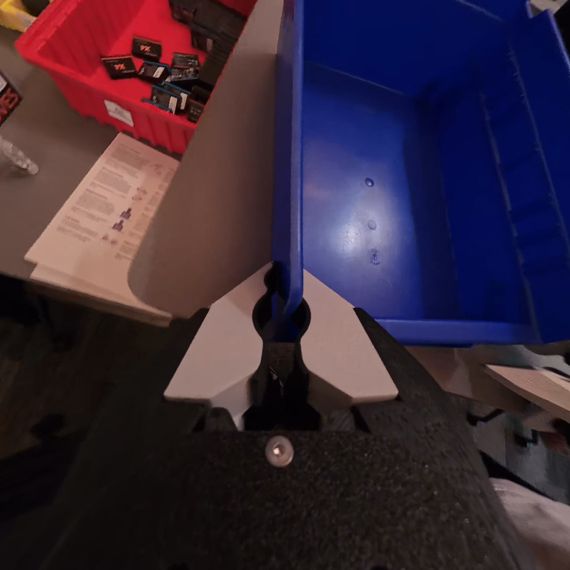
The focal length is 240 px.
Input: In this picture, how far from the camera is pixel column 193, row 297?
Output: approximately 0.169 m
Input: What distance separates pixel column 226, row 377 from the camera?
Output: approximately 0.068 m
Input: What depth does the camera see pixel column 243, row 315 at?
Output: approximately 0.092 m
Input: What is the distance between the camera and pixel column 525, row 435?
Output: approximately 1.473 m
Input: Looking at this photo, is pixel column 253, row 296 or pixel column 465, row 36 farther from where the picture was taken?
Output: pixel column 465, row 36
